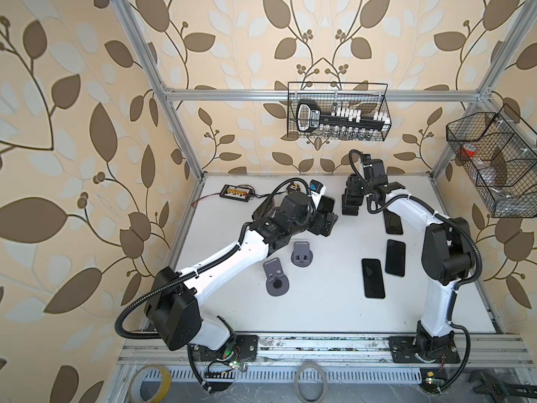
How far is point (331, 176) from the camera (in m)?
1.254
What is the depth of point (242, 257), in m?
0.500
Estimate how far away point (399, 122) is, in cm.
104.2
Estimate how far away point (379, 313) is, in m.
0.835
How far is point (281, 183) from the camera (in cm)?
72.4
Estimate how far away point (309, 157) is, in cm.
118.4
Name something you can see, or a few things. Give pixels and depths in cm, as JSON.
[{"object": "grey round stand", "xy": [301, 256], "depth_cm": 90.2}, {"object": "black phone", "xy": [374, 287], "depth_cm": 86.9}, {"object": "black phone tilted right", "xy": [395, 256], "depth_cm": 93.1}, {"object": "dark round stand", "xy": [277, 283], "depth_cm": 87.6}, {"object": "black power adapter board", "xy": [243, 192], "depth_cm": 113.5}, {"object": "black tool in basket", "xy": [310, 117], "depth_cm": 85.9}]
